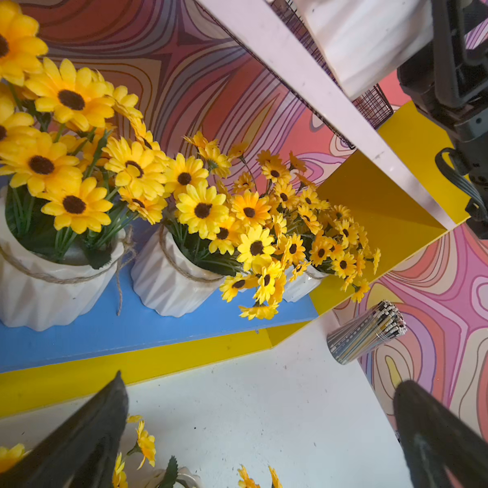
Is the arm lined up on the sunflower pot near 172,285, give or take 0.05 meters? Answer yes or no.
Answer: no
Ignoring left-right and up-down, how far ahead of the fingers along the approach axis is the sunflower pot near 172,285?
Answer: 0.158 meters
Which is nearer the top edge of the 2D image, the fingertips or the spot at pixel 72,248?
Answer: the spot at pixel 72,248
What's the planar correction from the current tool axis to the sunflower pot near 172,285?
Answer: 0.085 meters left, then 0.070 meters down
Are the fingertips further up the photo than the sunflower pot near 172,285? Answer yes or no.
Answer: no
